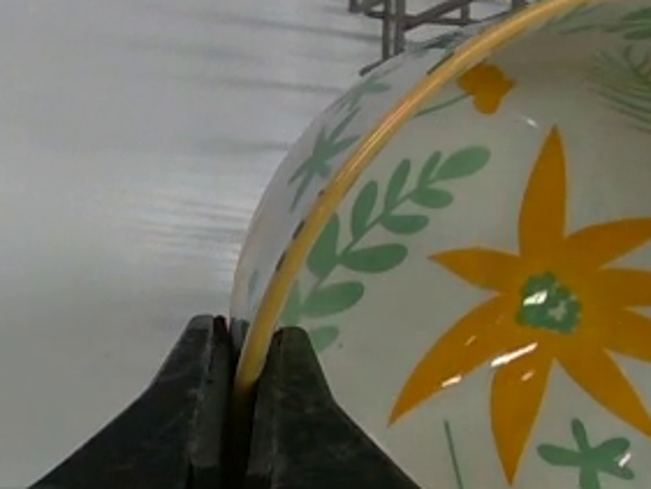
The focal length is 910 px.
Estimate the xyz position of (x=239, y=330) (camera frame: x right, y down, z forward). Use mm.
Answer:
(-12, 12, 127)

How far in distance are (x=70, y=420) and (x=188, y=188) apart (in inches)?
4.53

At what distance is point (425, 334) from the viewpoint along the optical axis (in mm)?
193

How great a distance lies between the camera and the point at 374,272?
179 millimetres

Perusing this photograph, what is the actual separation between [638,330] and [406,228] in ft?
0.184

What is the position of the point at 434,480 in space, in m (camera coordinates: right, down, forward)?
(0.022, 0.049, 0.189)

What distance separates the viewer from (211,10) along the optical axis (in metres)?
0.421

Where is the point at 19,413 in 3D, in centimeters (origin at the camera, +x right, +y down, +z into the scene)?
(-13.0, 7.2, 38.0)

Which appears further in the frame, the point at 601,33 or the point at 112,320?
the point at 112,320

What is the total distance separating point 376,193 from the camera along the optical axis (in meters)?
0.170

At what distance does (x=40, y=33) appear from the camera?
1.278ft

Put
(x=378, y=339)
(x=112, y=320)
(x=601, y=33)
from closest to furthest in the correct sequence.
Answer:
1. (x=601, y=33)
2. (x=378, y=339)
3. (x=112, y=320)

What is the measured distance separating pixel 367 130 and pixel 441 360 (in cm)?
9.0

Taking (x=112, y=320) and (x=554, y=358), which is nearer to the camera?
(x=554, y=358)

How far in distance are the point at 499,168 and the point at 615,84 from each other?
0.092 feet

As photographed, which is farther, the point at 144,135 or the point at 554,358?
the point at 144,135

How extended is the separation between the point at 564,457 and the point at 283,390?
10.4cm

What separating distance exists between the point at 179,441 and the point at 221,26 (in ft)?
1.163

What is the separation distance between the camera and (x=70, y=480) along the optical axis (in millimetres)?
83

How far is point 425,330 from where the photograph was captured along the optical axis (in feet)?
0.632

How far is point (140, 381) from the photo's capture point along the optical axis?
40.2 cm

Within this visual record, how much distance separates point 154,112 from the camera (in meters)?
0.409

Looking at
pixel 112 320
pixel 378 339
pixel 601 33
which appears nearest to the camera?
pixel 601 33
